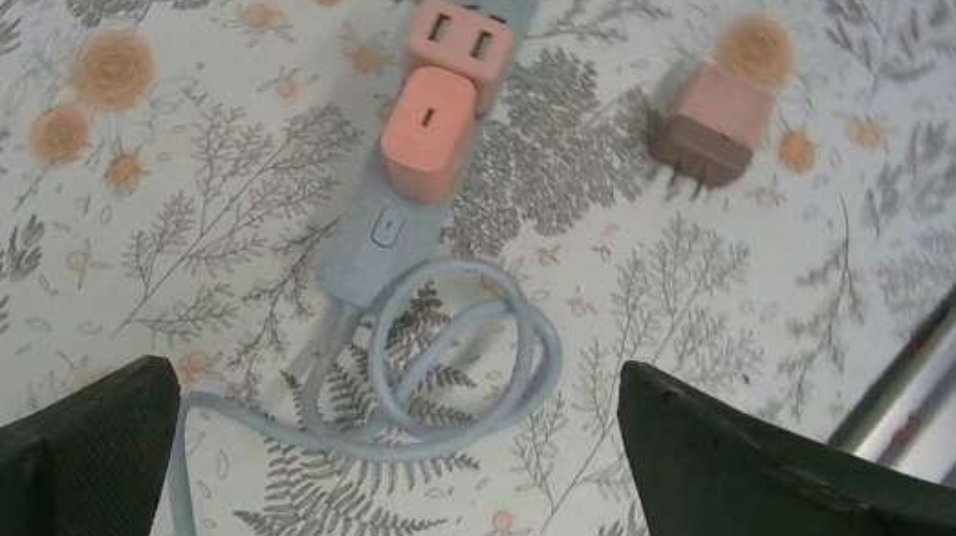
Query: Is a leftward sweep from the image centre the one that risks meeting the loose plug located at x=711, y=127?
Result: No
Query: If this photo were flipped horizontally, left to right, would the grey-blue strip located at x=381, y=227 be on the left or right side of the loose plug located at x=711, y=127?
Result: Right
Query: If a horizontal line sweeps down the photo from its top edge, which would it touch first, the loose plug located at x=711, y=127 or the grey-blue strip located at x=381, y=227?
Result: The loose plug
